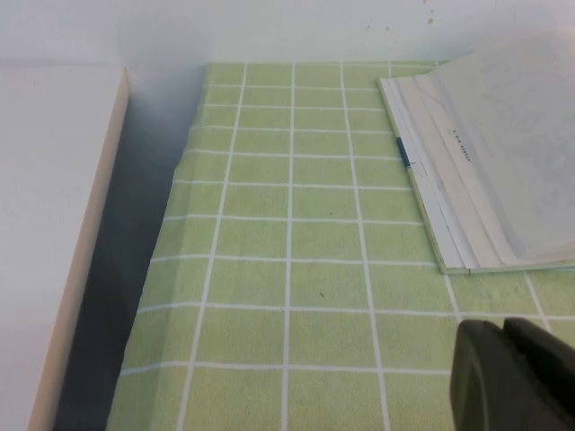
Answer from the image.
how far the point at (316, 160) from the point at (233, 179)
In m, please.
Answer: about 0.072 metres
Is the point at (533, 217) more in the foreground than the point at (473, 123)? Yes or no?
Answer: yes
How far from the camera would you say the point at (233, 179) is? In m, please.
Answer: about 0.415 metres
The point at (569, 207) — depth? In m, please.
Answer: about 0.363 metres
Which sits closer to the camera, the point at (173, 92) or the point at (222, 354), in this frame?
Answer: the point at (222, 354)
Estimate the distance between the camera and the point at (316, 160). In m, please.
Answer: about 0.439 metres
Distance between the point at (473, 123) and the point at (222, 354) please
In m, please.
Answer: about 0.295 metres
